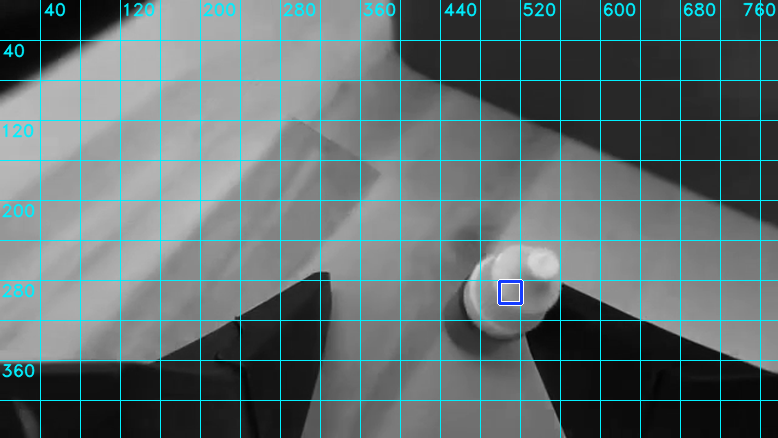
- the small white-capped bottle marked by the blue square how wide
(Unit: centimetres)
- Around 2.1 centimeters.
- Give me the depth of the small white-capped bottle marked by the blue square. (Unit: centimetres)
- Around 8.7 centimeters.
